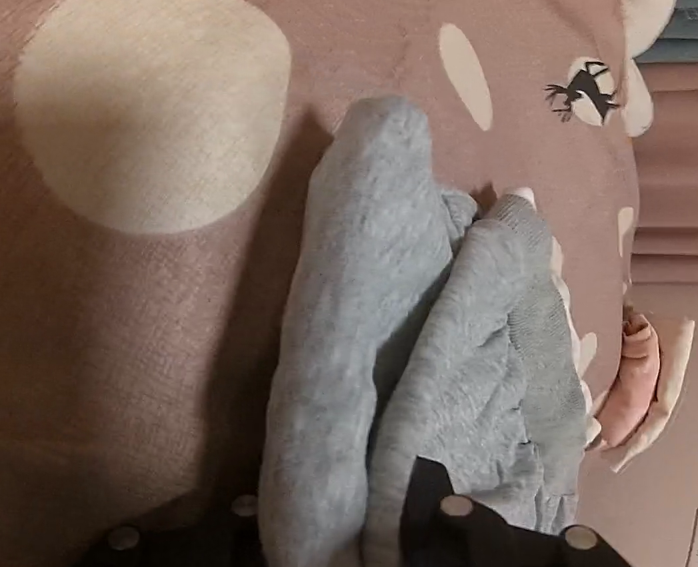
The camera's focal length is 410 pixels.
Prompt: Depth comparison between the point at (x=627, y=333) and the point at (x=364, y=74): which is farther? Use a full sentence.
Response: Of the point at (x=627, y=333) and the point at (x=364, y=74), the more distant from the viewpoint is the point at (x=627, y=333).

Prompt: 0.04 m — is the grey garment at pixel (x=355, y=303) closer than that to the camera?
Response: nope

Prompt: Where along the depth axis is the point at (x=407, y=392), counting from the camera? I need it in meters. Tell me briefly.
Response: The point at (x=407, y=392) is at a depth of 0.100 m.

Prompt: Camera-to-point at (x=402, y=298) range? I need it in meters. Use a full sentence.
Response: The point at (x=402, y=298) lies at roughly 0.109 m from the camera.

